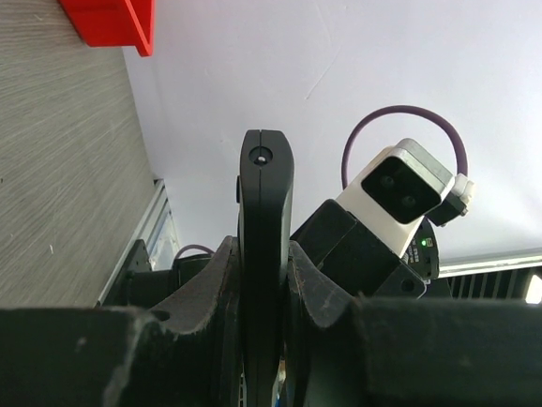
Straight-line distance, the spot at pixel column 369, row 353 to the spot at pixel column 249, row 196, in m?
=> 0.060 metres
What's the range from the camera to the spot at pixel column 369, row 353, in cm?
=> 3.3 centimetres
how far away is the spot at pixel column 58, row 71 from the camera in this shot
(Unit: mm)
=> 379 millimetres
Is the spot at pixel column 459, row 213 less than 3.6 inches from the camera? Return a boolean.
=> false
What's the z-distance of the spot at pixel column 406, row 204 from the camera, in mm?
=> 232 millimetres
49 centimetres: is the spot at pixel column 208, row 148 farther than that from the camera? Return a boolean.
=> true
